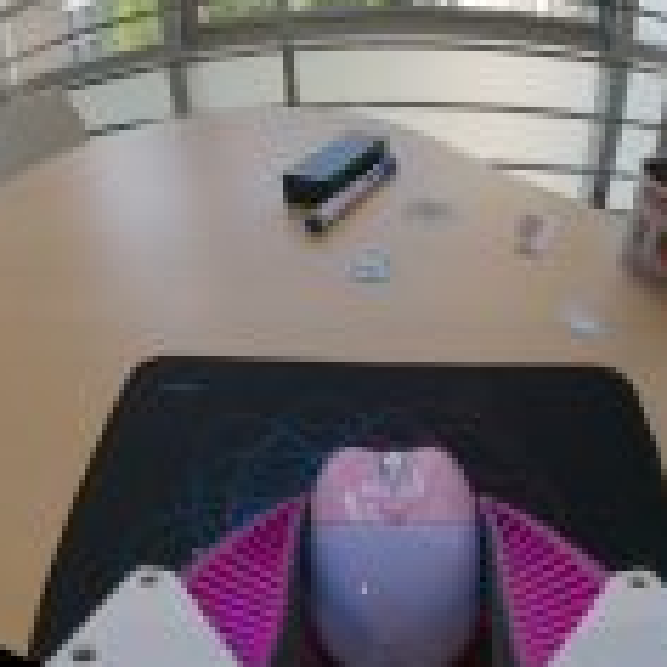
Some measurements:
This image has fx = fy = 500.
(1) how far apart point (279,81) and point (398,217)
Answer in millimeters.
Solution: 1363 millimeters
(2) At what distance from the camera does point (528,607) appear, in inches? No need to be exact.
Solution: 4 inches
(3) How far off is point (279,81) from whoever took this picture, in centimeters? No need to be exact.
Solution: 152 centimeters
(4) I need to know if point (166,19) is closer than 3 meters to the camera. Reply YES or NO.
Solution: YES
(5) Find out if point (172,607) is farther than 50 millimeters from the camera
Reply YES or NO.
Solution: YES
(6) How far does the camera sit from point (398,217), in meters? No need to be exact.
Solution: 0.41 meters
